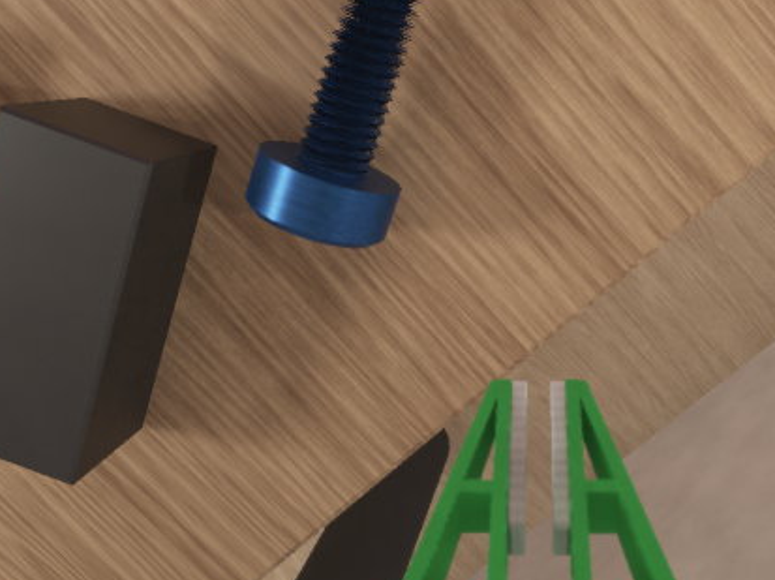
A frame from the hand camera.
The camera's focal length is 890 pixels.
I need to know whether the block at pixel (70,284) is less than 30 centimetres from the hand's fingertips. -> Yes.
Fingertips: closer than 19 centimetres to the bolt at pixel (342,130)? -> Yes.
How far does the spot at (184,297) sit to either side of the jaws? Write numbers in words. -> Left by ten centimetres.
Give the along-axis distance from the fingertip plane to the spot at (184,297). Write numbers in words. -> Eleven centimetres.
